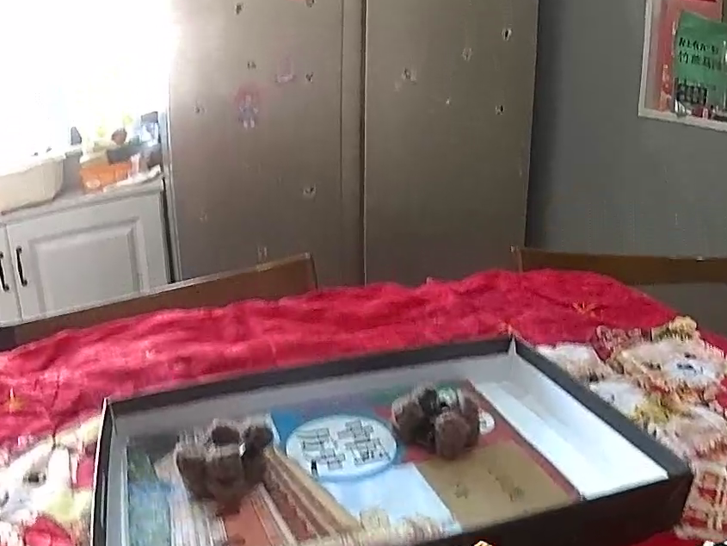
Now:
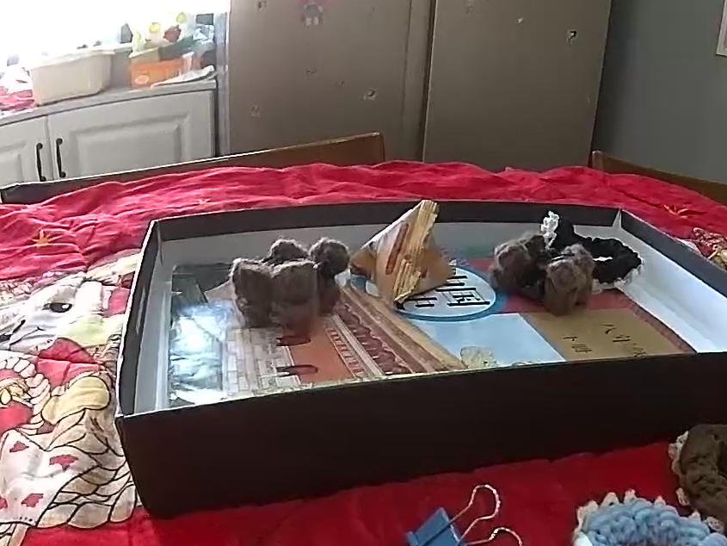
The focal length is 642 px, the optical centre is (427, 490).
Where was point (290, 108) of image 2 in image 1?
[234, 210]
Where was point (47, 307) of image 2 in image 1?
[26, 478]
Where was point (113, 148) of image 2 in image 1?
[70, 255]
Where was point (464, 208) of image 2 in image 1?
[372, 358]
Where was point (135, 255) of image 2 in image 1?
[95, 421]
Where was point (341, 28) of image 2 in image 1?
[276, 128]
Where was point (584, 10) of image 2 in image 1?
[509, 84]
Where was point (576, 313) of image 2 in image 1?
[464, 455]
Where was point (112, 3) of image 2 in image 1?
[60, 104]
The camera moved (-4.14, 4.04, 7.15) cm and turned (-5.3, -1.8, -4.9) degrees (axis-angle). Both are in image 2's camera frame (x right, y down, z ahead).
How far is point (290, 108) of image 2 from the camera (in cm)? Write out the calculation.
In image 1: (234, 210)
Lens distortion: too large to triangulate
Estimated depth ≈ 118.3 cm
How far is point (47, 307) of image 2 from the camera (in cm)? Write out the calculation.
In image 1: (26, 478)
Lens distortion: too large to triangulate
Estimated depth ≈ 31.1 cm
